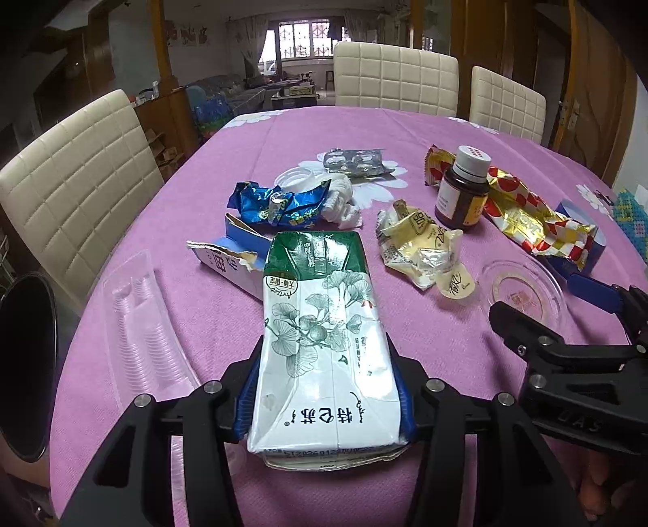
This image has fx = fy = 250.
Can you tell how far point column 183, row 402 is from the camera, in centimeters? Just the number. 6.8
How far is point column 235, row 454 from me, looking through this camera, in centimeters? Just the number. 9.4
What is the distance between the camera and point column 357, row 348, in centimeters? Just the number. 9.2
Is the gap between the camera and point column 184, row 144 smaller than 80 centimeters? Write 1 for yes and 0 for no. 0
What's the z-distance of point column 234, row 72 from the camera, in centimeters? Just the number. 373.5
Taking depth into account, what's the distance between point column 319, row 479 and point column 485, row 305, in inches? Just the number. 5.9
